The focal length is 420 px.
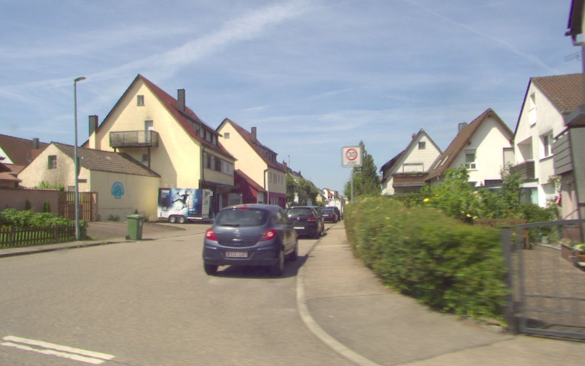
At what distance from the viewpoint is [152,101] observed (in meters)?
35.2

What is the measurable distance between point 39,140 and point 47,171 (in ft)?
134

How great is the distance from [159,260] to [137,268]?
1.49 m

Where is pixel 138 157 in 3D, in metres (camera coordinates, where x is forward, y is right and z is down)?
(35.02, -13.25, -2.06)

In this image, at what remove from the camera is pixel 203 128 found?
39.0 m

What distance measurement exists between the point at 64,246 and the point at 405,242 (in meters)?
12.7

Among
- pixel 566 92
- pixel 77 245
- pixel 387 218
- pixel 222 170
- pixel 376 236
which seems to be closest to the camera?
pixel 387 218

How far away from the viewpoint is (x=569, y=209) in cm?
1399

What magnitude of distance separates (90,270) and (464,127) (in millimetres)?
42897

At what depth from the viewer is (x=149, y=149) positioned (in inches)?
1379

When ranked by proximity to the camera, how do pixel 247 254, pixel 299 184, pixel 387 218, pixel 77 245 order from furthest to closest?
pixel 299 184, pixel 77 245, pixel 247 254, pixel 387 218

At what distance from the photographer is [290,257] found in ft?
36.1

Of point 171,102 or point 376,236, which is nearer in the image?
point 376,236

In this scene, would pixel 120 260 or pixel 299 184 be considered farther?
pixel 299 184

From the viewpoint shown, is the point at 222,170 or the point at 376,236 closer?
the point at 376,236

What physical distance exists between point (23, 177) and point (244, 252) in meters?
27.3

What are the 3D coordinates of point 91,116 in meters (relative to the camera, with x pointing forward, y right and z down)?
(35.03, -17.34, -5.50)

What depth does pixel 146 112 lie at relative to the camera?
115 feet

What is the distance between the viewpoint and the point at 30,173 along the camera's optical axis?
28.4 metres

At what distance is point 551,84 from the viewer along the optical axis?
23.9m

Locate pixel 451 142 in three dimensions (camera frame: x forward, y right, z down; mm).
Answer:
(45704, 17039, -4149)

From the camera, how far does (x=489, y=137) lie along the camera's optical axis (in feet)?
117

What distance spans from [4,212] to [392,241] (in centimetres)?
1778
